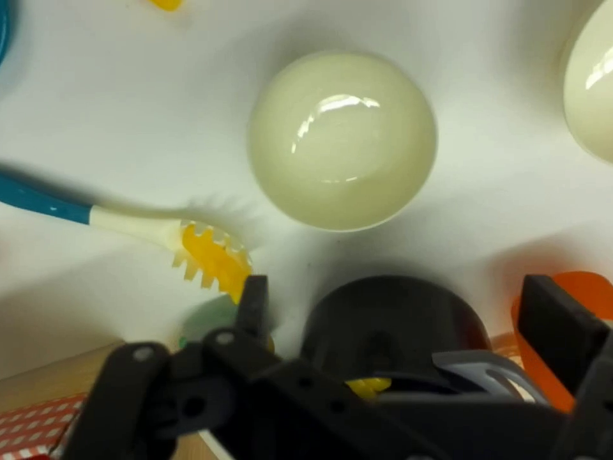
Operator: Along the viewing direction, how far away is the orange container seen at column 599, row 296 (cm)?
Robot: 24.2 centimetres
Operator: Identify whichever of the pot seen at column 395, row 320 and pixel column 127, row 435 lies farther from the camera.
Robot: The pot seen at column 395, row 320
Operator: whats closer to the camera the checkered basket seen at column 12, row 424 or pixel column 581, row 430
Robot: Pixel column 581, row 430
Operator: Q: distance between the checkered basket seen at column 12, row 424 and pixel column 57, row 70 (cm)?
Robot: 19.0 centimetres
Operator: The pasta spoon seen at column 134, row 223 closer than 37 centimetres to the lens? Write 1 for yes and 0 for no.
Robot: 1
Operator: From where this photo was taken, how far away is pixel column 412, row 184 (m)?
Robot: 0.218 metres
